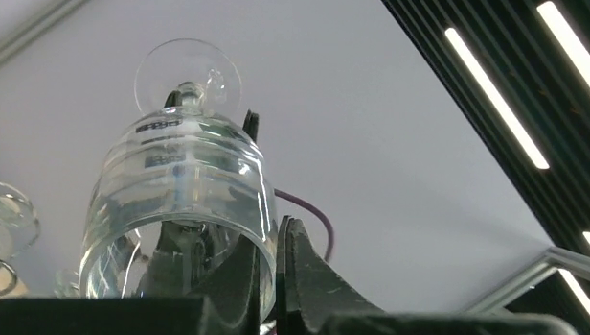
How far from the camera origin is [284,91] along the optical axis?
860 mm

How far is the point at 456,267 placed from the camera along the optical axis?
34.51 inches

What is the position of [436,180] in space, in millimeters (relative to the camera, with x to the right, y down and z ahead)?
(290, 28, 868)

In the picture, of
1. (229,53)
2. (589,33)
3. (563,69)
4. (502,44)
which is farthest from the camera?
(502,44)

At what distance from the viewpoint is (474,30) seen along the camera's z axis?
2632 millimetres

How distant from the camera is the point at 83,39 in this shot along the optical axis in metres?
0.858

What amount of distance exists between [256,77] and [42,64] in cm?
46.1

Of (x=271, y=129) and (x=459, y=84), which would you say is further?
(x=459, y=84)

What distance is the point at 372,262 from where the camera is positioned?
875 millimetres

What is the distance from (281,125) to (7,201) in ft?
1.842

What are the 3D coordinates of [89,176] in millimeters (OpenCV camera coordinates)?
(-445, 19, 871)

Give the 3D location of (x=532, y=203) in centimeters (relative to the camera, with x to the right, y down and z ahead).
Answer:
(182.6, 27.5, 326.1)

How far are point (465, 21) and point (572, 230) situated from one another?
66.38 inches

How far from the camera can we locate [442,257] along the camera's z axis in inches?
34.46

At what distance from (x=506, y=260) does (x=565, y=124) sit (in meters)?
1.975

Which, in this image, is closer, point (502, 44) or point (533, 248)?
point (533, 248)

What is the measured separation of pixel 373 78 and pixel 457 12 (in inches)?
85.30

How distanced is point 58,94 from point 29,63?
9.2 centimetres

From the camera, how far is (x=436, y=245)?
2.867ft

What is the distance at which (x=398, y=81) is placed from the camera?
0.860 meters

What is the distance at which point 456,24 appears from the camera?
9.028 ft

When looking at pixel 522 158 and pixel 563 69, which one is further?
pixel 522 158

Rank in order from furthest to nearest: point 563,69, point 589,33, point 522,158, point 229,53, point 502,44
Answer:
1. point 522,158
2. point 502,44
3. point 563,69
4. point 589,33
5. point 229,53
